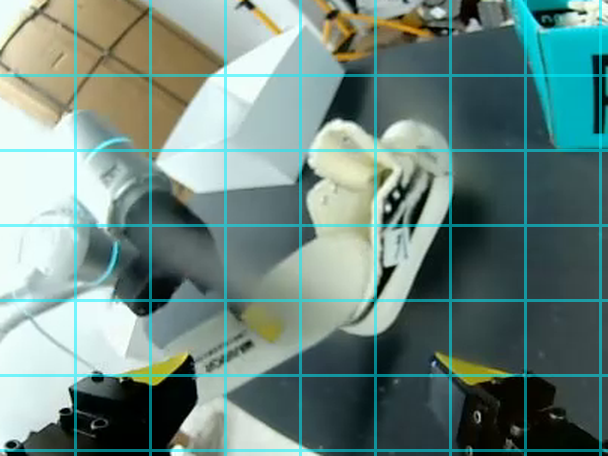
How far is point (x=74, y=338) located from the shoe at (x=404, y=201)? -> roughly 160.5 cm
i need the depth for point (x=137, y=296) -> That's 25.9 cm.
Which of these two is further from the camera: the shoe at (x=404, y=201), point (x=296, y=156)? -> Point (x=296, y=156), I'd say.
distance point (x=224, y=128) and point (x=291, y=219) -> I get 47.2 cm.
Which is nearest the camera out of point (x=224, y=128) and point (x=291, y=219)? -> Point (x=291, y=219) is nearer the lens.
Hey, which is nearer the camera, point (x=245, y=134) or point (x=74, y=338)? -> point (x=245, y=134)
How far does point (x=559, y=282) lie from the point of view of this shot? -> About 21.7 cm from the camera.
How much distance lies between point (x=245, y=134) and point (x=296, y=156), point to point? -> Roughly 10.9 cm.
